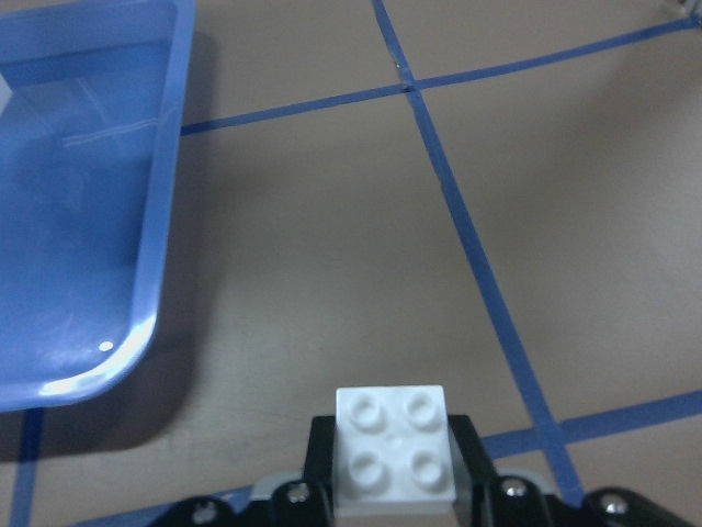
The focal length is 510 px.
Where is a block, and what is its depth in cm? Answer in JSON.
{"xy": [393, 469], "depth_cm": 13.9}
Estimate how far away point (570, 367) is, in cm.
23.9
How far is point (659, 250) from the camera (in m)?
0.268
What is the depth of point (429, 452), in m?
0.140
